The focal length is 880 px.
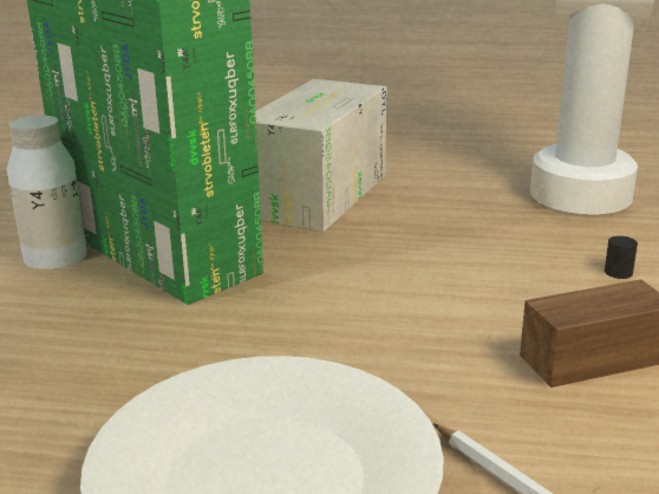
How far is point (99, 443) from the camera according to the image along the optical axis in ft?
1.286

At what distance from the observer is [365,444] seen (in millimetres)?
406

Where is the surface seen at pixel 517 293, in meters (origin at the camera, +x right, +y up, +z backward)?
(0.118, -0.029, -0.549)

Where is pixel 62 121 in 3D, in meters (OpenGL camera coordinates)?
(-0.179, 0.084, -0.589)

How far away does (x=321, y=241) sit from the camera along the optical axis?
62.1 cm

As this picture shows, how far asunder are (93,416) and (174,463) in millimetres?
63

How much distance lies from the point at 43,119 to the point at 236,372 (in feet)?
0.777

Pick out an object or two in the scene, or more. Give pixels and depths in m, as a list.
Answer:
- bottle (45,195): 0.566 m
- plate (265,453): 0.406 m
- cap (620,257): 0.558 m
- block (598,332): 0.451 m

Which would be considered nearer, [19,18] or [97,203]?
[97,203]

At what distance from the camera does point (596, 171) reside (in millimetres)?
641

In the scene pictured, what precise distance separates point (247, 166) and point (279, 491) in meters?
0.222

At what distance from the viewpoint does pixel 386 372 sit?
471mm

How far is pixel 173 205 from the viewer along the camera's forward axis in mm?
515

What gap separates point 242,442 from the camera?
41.3cm

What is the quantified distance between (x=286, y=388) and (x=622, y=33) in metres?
0.357

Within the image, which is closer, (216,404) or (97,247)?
(216,404)

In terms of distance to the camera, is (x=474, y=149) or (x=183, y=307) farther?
(x=474, y=149)

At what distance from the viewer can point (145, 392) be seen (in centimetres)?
42.6
